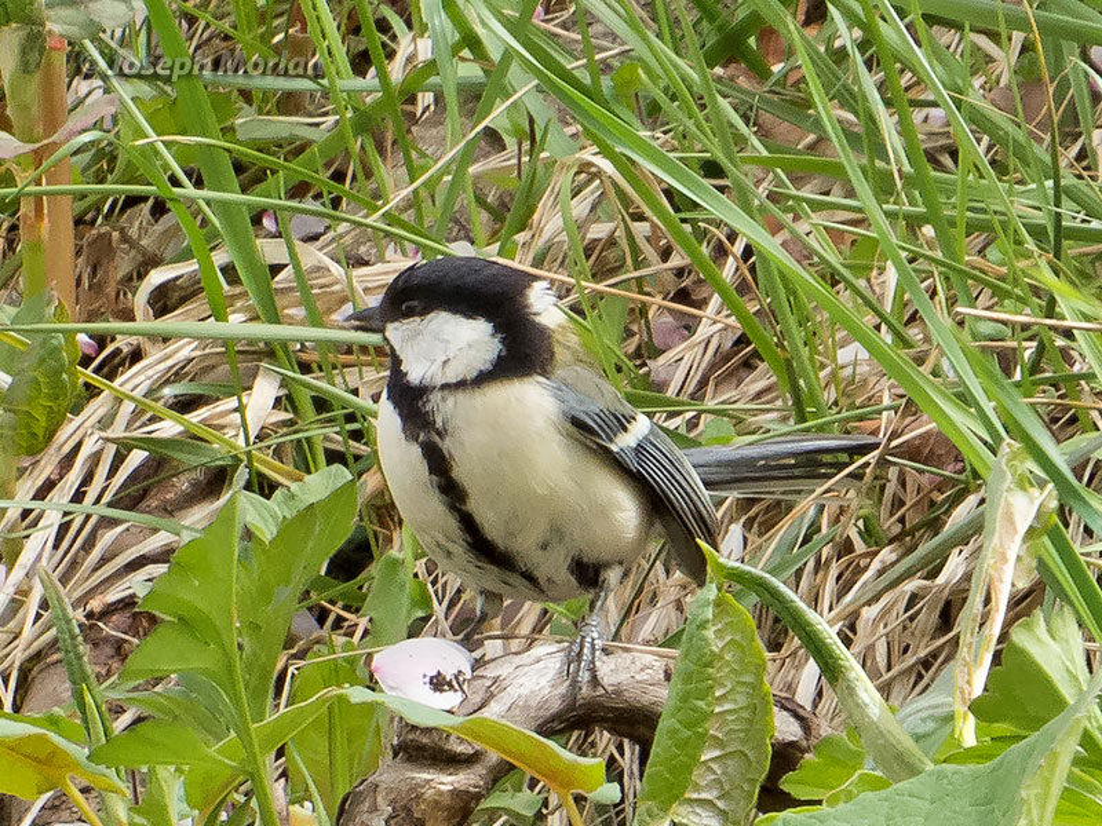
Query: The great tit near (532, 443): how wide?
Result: About 46 millimetres, judging by the image.
